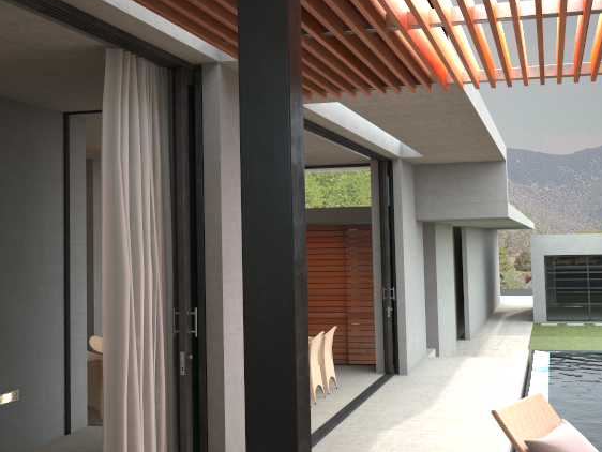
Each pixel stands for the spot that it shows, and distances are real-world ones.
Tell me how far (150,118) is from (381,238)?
8.70m

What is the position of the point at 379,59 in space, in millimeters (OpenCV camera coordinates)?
(501, -1061, 5991)

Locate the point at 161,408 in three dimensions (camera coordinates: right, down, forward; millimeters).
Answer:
(-918, 1194, 6267)

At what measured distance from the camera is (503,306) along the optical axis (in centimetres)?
3767

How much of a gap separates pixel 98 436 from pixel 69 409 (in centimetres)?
38

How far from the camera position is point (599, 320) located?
1190 inches

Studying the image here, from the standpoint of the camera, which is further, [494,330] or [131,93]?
[494,330]

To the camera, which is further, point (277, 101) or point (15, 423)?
point (15, 423)

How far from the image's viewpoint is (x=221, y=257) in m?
6.44

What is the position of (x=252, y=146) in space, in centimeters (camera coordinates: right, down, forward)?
(-11, -18, 218)

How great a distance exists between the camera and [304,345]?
223 cm

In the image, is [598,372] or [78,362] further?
[598,372]

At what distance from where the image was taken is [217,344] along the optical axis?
21.1 ft

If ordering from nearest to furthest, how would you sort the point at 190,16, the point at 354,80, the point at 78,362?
the point at 190,16
the point at 354,80
the point at 78,362

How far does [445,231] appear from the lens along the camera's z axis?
20193 mm

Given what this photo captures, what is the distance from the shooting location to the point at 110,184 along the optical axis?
5822 millimetres

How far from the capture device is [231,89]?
22.0 feet

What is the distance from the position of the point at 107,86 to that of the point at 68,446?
3.71 m

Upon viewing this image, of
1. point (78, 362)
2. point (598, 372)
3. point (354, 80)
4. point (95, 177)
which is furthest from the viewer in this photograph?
point (598, 372)

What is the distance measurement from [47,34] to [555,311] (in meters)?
27.1

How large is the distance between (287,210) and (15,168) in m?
6.22

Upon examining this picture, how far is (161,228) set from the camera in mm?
6387

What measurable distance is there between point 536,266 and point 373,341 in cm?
1313
